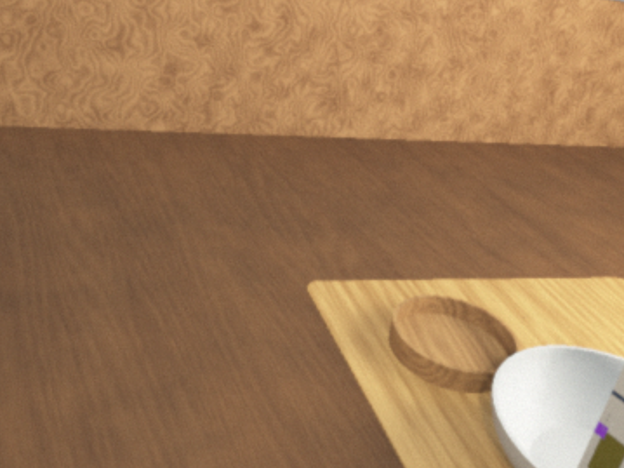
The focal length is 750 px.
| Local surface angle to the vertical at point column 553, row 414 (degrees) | 56 |
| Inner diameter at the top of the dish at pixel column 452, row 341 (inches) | 3.6 |
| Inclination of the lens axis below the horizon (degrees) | 27 |
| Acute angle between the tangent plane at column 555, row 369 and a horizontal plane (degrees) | 59 |
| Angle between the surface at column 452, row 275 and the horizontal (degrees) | 3 |
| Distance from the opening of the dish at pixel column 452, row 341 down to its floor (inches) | 0.6 |
